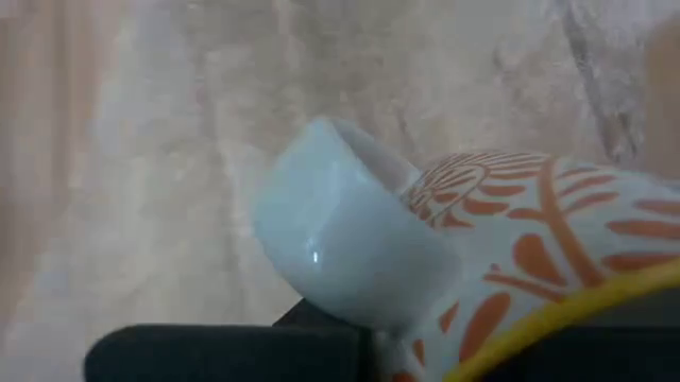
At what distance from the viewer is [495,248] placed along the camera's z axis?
0.199ft

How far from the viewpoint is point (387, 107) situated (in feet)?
0.694

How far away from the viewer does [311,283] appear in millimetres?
63

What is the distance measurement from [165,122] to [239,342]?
0.640 ft

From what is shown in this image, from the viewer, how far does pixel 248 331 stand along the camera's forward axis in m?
0.034

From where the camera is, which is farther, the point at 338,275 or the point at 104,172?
the point at 104,172

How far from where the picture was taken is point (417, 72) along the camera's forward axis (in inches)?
8.57

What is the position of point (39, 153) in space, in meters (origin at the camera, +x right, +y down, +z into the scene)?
(-0.166, -0.022, 0.188)

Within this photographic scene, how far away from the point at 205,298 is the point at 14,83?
0.163 m

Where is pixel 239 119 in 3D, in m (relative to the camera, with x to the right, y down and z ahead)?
(-0.060, -0.043, 0.201)

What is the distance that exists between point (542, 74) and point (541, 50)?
0.059ft

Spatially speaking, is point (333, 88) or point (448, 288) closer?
point (448, 288)

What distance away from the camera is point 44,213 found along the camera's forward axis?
183 millimetres

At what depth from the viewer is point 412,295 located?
63 mm

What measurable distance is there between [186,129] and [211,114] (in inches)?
0.67

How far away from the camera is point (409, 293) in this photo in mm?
62

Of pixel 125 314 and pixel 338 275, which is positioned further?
pixel 125 314

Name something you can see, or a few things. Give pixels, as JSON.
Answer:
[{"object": "white handle", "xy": [340, 244]}]
